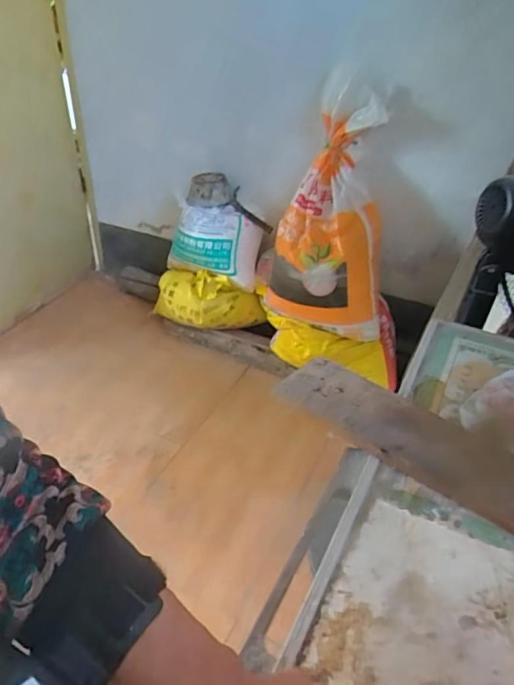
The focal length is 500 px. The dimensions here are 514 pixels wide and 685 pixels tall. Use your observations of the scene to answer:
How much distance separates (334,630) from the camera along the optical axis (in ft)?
1.32

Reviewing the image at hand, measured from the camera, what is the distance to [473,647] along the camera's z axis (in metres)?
0.39

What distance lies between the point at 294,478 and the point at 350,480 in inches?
43.65

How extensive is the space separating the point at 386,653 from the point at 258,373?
5.322 ft

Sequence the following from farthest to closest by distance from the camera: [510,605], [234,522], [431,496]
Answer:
[234,522], [431,496], [510,605]

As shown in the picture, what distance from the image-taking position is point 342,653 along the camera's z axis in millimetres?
387

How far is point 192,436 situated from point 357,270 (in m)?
0.76

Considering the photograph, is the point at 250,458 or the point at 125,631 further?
the point at 250,458

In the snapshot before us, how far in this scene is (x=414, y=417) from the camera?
583 millimetres

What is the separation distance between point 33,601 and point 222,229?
1586mm

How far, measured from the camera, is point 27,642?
242 millimetres

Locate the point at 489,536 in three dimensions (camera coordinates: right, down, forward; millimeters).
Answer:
(222, 186, 473)

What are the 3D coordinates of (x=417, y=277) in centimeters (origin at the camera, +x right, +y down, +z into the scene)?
(59.4, -24.2, 183.0)

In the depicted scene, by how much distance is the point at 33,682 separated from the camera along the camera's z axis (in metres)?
0.23

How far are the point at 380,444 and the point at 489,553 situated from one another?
0.14 m

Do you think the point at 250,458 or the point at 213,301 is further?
the point at 213,301

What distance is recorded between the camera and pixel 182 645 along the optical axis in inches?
10.05

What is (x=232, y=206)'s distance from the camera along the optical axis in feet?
5.79

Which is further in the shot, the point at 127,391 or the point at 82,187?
the point at 82,187

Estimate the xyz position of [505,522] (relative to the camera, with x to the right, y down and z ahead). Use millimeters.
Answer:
(238, 173, 474)

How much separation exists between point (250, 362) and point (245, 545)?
697 mm

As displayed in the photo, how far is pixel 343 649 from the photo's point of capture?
15.35 inches

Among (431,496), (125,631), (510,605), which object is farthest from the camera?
(431,496)
